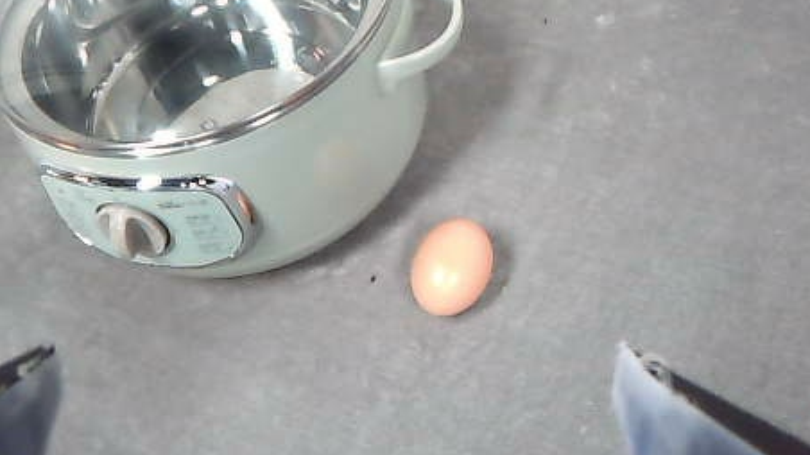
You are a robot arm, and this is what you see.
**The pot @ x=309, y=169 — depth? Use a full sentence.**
From the lens, the pot is about 41.8 cm away.

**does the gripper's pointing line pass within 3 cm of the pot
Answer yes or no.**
No

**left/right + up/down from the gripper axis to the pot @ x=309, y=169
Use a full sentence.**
The sideways and vertical offset from the gripper's axis to the pot @ x=309, y=169 is 2.4 cm to the left and 5.8 cm down.

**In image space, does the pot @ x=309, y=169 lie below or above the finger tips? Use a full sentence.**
In the image, the pot @ x=309, y=169 is above the finger tips.

